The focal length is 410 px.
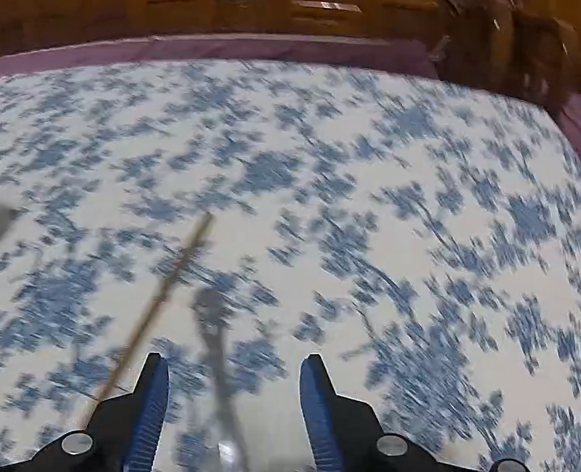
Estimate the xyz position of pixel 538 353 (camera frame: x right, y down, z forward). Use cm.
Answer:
(15.6, 6.8, 21.3)

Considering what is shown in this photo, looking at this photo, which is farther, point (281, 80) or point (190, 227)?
point (281, 80)

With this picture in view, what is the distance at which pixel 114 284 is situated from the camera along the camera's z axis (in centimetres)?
24.2

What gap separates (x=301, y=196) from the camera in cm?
31.5

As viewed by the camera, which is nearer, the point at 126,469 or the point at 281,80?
the point at 126,469

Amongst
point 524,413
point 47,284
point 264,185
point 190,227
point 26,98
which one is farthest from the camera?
point 26,98

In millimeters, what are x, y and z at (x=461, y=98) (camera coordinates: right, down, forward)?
(233, -184, 496)

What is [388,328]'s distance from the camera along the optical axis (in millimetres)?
227

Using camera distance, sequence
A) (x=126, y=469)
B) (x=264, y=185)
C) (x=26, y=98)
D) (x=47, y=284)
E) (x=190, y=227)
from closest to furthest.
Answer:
(x=126, y=469), (x=47, y=284), (x=190, y=227), (x=264, y=185), (x=26, y=98)

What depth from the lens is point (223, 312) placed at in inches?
9.05

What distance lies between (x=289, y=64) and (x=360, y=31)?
63.2 cm

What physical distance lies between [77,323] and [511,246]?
309 millimetres

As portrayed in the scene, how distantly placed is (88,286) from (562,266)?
34.5 centimetres

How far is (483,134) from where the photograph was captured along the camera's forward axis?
1.377 ft

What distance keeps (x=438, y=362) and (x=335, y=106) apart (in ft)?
1.040

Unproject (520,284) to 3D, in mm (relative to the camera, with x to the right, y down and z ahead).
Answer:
(163, 31, 255)

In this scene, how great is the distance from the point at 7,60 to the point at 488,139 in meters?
1.526

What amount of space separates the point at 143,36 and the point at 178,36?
15.2 centimetres

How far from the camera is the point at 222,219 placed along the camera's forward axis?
0.292 metres

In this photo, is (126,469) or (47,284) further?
(47,284)

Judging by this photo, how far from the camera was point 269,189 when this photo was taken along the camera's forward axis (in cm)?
32.1

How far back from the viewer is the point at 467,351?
215 millimetres

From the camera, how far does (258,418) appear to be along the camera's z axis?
184 mm
